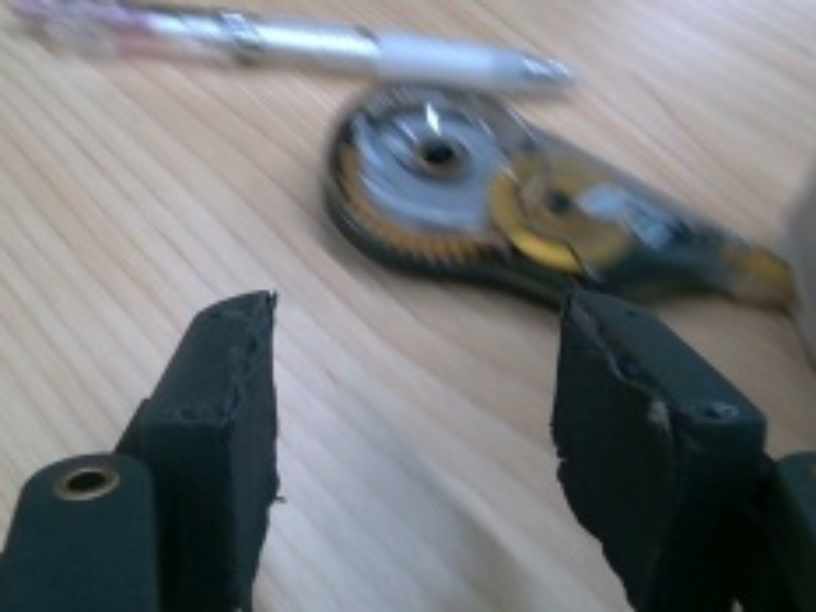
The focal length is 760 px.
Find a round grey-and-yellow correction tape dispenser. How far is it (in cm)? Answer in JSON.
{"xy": [509, 204], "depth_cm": 15.9}
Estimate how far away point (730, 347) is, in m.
0.155
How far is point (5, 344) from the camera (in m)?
0.141
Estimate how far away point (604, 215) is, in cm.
15.9
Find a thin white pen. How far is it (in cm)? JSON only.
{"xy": [316, 47], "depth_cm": 19.5}
